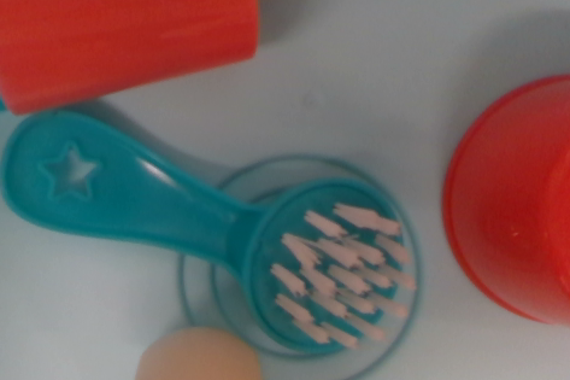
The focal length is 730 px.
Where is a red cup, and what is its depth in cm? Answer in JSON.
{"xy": [510, 182], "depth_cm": 15.1}
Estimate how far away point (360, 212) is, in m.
0.162
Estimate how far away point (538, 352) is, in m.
0.182
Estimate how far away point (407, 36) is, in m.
0.175
